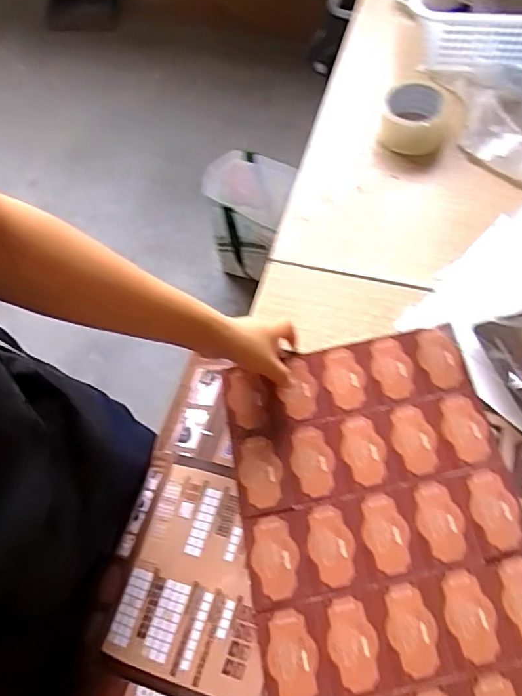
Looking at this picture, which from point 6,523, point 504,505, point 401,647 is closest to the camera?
point 6,523

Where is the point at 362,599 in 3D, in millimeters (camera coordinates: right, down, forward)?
(96, 233, 468)

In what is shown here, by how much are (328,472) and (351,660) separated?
16.8cm

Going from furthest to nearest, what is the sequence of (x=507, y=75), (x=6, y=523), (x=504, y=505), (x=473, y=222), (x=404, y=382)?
(x=507, y=75)
(x=473, y=222)
(x=404, y=382)
(x=504, y=505)
(x=6, y=523)

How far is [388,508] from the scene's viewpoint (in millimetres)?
506

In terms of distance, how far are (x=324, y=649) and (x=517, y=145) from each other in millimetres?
654

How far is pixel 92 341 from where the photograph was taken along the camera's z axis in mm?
678

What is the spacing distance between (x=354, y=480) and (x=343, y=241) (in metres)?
0.308

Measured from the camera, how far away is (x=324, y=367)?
582mm

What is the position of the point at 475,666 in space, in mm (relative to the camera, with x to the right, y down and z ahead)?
(189, 279, 437)

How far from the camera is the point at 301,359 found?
591 millimetres

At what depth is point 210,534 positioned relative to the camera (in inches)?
20.30

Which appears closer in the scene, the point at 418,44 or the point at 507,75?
the point at 507,75

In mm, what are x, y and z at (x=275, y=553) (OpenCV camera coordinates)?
(15, 197, 492)

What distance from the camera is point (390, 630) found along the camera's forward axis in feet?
1.485

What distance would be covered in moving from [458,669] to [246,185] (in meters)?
1.311

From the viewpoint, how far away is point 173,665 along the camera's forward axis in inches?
18.28

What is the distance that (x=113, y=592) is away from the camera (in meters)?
0.523

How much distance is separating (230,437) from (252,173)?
1.046 metres

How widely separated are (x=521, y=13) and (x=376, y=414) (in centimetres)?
58.3

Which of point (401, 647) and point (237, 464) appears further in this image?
point (237, 464)

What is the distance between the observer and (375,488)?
20.33 inches
